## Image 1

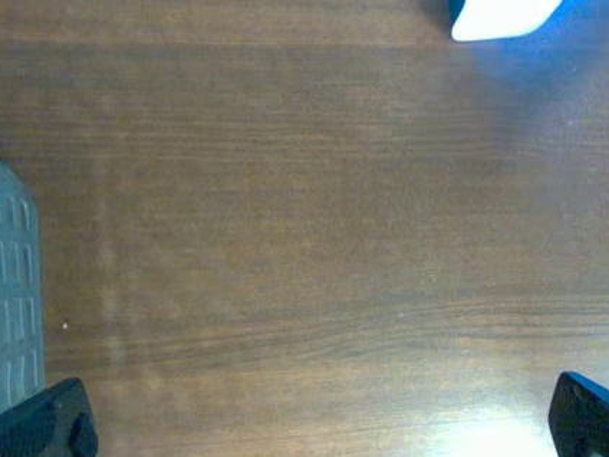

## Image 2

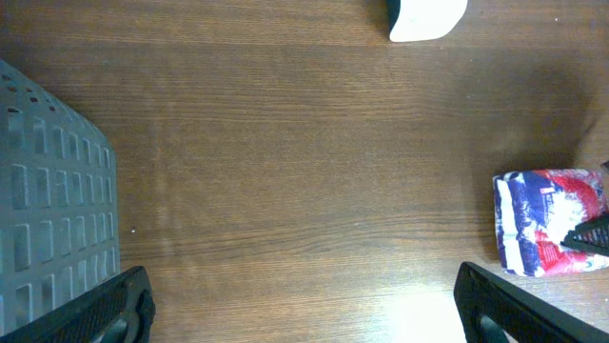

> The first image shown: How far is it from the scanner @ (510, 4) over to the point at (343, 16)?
~14.3 cm
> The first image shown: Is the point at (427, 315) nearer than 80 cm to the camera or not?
yes
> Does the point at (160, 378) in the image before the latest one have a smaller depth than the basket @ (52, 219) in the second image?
no
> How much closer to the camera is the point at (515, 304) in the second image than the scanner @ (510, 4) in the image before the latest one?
31.8 cm
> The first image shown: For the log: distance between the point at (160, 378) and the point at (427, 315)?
~23.0 cm
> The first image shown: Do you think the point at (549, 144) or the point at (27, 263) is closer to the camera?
the point at (27, 263)
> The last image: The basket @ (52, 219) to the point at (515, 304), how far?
~28.0 cm
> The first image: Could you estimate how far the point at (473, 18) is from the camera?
~39.8 cm
